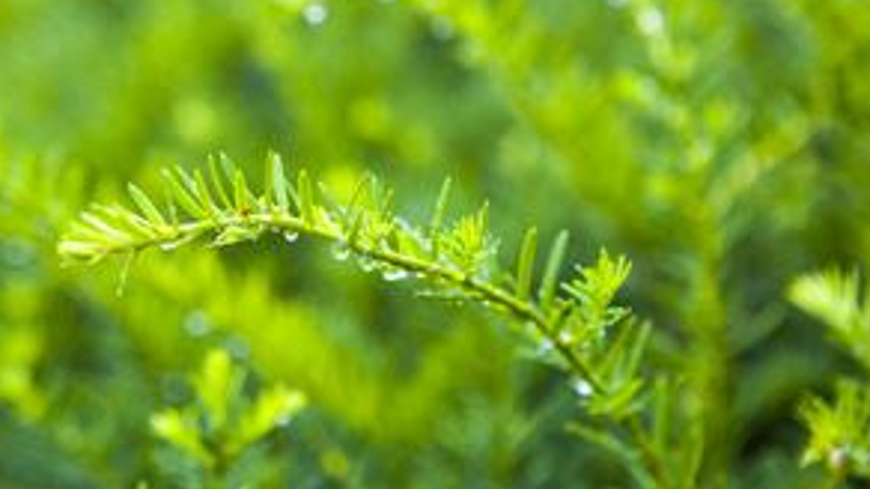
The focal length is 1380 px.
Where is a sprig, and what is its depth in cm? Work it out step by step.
Position in the image: (388, 257)
Edges: (90, 210), (639, 329)
Size in pixels = √((639 − 90)² + (329 − 210)²) = 562 px
Real size ≈ 14.0 cm
Distance from the camera = focal length × real size / size in pixels = 1380 × 14.0 / 562 = 34.4 cm
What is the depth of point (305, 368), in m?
0.458
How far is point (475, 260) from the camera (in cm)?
34.2
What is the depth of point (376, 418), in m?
0.468
